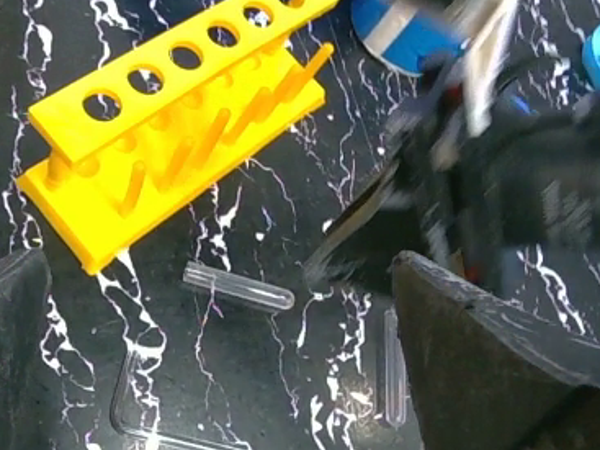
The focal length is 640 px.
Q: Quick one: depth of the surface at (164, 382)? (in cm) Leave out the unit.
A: 38.6
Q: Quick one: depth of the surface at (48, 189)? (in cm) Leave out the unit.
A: 38.2
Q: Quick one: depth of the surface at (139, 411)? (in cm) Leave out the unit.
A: 37.3
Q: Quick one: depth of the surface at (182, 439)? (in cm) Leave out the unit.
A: 37.8
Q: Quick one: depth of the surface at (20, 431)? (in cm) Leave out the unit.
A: 34.2
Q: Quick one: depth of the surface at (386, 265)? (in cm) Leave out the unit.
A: 30.4
